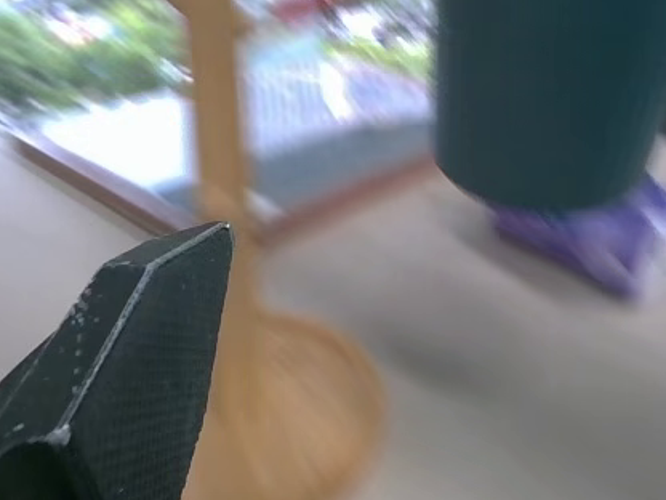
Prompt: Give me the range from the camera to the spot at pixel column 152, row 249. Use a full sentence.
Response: The spot at pixel column 152, row 249 appears at a camera distance of 0.085 metres.

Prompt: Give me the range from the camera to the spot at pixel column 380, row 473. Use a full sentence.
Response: The spot at pixel column 380, row 473 appears at a camera distance of 0.266 metres.

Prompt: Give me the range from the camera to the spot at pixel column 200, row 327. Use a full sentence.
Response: The spot at pixel column 200, row 327 appears at a camera distance of 0.090 metres.

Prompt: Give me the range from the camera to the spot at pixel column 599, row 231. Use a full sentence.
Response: The spot at pixel column 599, row 231 appears at a camera distance of 0.367 metres.

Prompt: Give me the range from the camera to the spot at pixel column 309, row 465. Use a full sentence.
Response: The spot at pixel column 309, row 465 appears at a camera distance of 0.258 metres.

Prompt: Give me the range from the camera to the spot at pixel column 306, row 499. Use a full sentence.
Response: The spot at pixel column 306, row 499 appears at a camera distance of 0.246 metres.

